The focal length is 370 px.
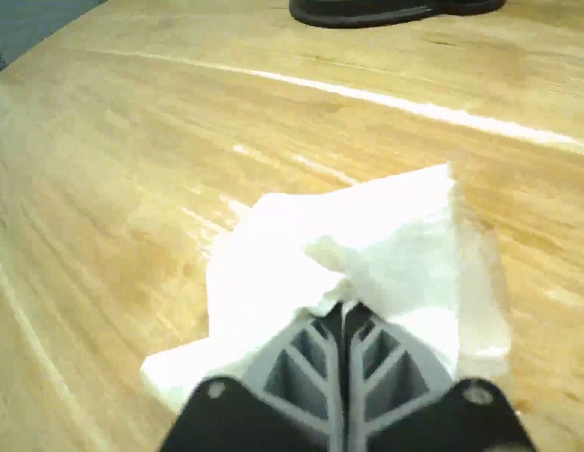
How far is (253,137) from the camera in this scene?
0.663 ft

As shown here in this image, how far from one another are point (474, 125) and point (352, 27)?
153 mm

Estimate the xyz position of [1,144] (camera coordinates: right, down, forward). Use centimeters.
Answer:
(-27.7, -7.5, 32.9)

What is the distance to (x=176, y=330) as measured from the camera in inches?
5.36

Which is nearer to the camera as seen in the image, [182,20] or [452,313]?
[452,313]

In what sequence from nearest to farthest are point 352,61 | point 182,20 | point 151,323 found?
point 151,323 → point 352,61 → point 182,20

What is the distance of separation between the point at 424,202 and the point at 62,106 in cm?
34.0

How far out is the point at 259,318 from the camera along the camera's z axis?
0.382 feet

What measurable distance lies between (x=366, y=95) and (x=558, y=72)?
106 millimetres

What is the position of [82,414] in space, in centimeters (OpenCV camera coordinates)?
(-7.6, 6.6, 12.5)

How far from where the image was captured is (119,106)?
285mm

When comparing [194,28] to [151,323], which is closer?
[151,323]

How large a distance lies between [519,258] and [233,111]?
0.592 feet

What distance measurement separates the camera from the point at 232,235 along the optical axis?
6.13 inches

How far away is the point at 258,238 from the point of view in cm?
14.4

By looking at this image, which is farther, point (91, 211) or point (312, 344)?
point (91, 211)

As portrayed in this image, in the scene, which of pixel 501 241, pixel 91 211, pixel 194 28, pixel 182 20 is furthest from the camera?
pixel 182 20

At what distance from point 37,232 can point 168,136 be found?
93mm

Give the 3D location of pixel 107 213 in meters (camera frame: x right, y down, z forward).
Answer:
(-0.098, -0.007, 0.197)

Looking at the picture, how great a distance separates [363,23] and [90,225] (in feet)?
0.741

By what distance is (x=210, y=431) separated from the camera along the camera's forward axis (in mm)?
67

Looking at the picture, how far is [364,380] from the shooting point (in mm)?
79

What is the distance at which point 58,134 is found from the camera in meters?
0.289
